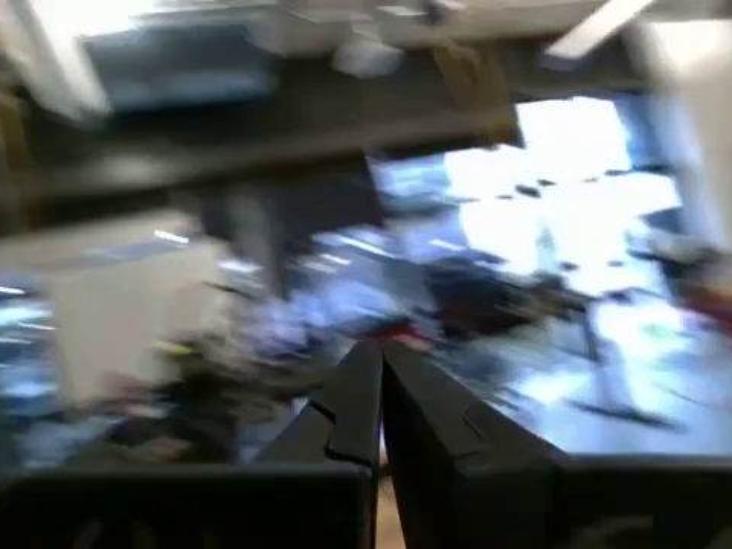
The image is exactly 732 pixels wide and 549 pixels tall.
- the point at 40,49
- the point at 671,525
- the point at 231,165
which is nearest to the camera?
the point at 671,525

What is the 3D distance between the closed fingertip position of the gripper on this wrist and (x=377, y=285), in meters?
3.610

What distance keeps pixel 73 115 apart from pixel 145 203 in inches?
27.66

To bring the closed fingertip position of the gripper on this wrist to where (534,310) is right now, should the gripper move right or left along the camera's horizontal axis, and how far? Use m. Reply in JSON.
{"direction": "right", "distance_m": 0.880}

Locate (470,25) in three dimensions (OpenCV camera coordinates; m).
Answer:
(0.764, -1.845, 3.711)

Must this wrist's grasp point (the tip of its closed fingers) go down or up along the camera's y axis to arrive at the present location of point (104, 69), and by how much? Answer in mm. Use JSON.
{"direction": "up", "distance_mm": 1300}

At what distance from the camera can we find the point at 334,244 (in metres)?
3.661

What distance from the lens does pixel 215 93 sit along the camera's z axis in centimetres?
325.4

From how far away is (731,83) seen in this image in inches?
153.19

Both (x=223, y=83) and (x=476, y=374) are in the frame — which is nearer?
(x=223, y=83)

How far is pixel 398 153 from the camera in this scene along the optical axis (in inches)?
151.99

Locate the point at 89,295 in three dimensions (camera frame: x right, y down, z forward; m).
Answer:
(-1.319, 0.098, 2.264)

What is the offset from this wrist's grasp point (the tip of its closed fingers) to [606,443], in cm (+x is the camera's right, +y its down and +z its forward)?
(134.8, 93.4, 277.2)

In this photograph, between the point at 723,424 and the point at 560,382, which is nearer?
the point at 723,424

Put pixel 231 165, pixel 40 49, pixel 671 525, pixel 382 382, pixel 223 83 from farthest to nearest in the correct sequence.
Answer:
1. pixel 231 165
2. pixel 223 83
3. pixel 40 49
4. pixel 382 382
5. pixel 671 525

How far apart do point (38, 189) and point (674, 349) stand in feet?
16.329

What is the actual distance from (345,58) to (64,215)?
233.6 cm

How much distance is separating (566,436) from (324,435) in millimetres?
3413

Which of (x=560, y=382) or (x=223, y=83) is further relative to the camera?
(x=560, y=382)

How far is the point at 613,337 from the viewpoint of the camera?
13.119 ft

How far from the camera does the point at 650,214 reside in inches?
167.08

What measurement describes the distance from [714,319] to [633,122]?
1.725m

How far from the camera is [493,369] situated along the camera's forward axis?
12.286 feet

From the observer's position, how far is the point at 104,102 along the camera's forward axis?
3.064 metres

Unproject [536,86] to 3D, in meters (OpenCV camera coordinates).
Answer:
(1.403, -1.566, 4.210)

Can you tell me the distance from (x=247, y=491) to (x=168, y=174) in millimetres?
3675

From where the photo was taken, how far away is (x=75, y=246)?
3.028 metres
